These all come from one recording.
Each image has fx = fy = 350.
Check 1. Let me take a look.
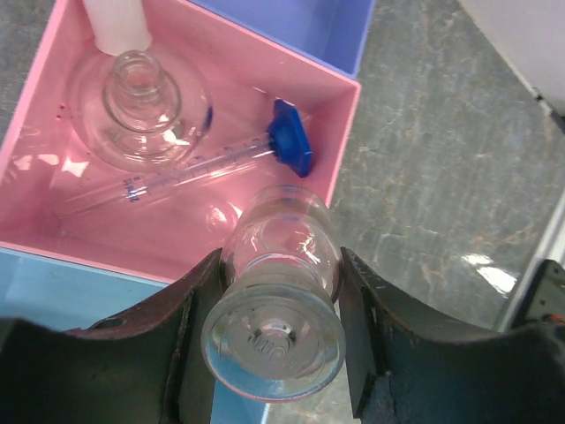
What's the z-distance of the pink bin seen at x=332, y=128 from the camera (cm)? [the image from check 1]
23.6 centimetres
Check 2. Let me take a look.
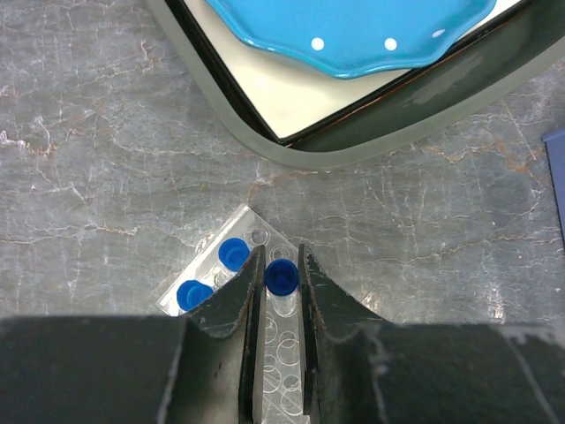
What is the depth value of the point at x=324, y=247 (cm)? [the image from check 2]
23.3 centimetres
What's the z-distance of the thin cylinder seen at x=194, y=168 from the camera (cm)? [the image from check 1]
22.7 centimetres
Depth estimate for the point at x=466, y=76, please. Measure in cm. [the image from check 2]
24.1 centimetres
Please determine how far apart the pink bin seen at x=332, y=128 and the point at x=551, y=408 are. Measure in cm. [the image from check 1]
21.8 centimetres
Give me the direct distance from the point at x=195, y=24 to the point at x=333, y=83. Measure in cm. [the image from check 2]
9.2 centimetres
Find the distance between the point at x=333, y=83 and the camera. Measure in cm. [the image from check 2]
20.7 centimetres
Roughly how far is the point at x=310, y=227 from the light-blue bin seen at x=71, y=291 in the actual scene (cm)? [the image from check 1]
18.3 centimetres
